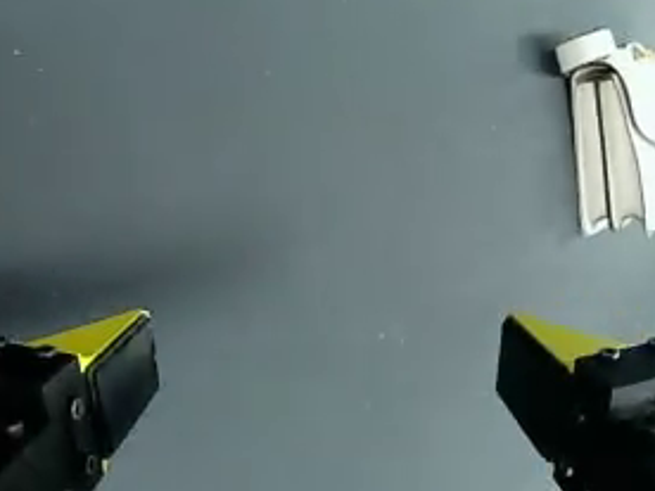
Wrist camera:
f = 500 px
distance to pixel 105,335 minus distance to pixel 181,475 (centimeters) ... -10.3
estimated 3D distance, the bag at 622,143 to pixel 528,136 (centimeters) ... 9.1
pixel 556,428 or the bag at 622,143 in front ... pixel 556,428
